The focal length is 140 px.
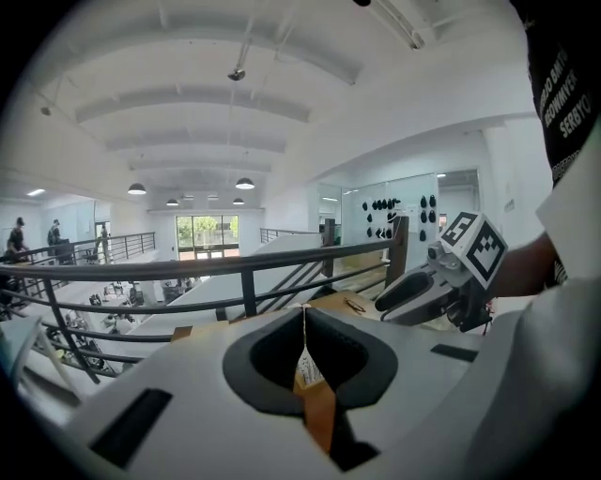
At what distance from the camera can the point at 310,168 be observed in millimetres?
3088

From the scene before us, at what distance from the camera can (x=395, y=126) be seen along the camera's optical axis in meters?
1.26

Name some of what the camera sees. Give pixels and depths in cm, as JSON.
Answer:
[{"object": "stand", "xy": [306, 368], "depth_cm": 30.8}]

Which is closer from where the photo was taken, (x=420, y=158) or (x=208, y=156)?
(x=420, y=158)

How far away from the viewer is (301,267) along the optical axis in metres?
2.58

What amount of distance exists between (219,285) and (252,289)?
162.2cm

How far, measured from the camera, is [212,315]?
5.796 feet

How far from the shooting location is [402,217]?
144.9cm

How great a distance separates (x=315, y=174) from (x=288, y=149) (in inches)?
69.08

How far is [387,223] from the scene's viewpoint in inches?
137.23

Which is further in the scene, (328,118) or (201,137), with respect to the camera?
(201,137)

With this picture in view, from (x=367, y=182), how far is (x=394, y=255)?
3.13m

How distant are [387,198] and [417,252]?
160.8 centimetres

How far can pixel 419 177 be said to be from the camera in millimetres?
2593

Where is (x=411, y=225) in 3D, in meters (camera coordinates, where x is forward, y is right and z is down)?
(2.928, 2.674, -0.345)

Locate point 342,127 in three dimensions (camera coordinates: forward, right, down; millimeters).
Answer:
(2064, 719, -1970)

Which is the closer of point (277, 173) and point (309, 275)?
point (309, 275)

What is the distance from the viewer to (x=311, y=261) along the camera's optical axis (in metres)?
0.84
